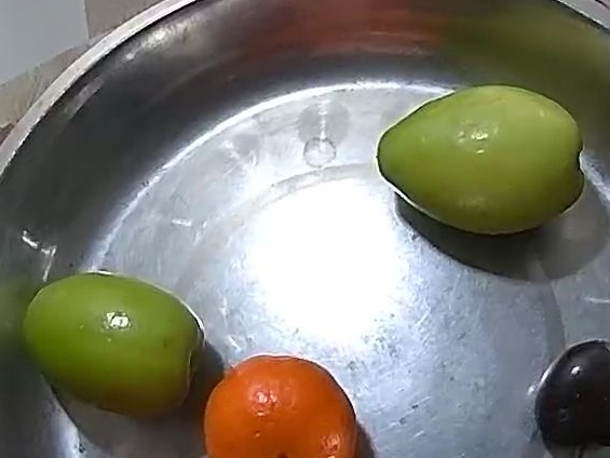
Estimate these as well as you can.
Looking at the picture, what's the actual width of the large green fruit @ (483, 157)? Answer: Around 52mm across.
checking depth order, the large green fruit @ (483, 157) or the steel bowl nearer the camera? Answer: The large green fruit is closest.
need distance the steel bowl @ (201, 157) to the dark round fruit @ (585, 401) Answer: The distance is about 136mm.
